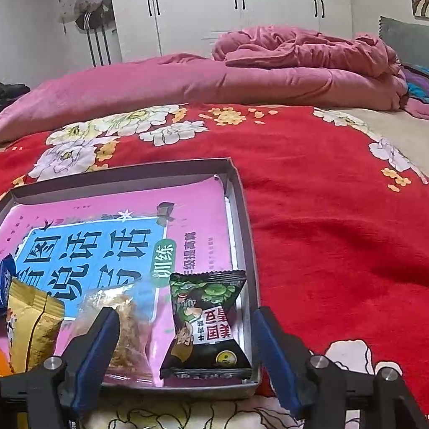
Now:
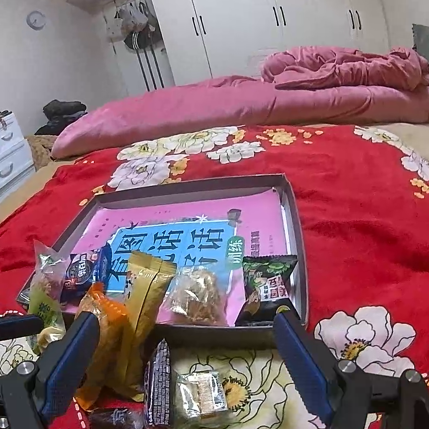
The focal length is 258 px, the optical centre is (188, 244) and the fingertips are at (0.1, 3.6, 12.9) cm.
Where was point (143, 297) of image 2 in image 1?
[26, 348]
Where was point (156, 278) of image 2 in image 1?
[40, 322]
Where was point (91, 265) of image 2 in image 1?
out of view
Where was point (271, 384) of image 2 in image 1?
out of view
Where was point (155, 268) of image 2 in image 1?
[38, 306]
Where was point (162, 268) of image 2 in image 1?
[47, 306]
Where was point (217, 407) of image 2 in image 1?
out of view
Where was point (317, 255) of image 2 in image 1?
[273, 266]
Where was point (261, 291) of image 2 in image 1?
[194, 328]
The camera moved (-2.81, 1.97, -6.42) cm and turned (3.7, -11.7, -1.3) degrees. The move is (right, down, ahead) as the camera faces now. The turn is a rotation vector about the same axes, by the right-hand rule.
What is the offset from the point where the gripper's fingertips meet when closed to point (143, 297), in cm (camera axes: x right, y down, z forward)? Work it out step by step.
In image 1: (26, 348)
Lens distortion: too large to triangulate
Depth ≈ 17.5 cm
Right of the camera = (x - centre x) × depth / focal length = (143 - 188) × 17.5 / 258 = -3.1 cm
Down from the camera = (y - centre y) × depth / focal length = (297 - 244) × 17.5 / 258 = 3.6 cm
Offset = (right, down, depth) - fingertips = (-3.1, 3.6, 17.5) - (0.1, 3.6, 12.9) = (-3.2, 0.0, 4.6) cm
Is that point where the fingertips would close? no
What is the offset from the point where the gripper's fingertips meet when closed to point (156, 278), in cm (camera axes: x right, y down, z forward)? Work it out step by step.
In image 1: (40, 322)
Lens distortion: too large to triangulate
Depth ≈ 17.9 cm
Right of the camera = (x - centre x) × depth / focal length = (156 - 188) × 17.9 / 258 = -2.2 cm
Down from the camera = (y - centre y) × depth / focal length = (278 - 244) × 17.9 / 258 = 2.4 cm
Offset = (right, down, depth) - fingertips = (-2.2, 2.4, 17.9) - (0.1, 3.6, 12.9) = (-2.3, -1.2, 5.0) cm
Is that point where the fingertips would close? no
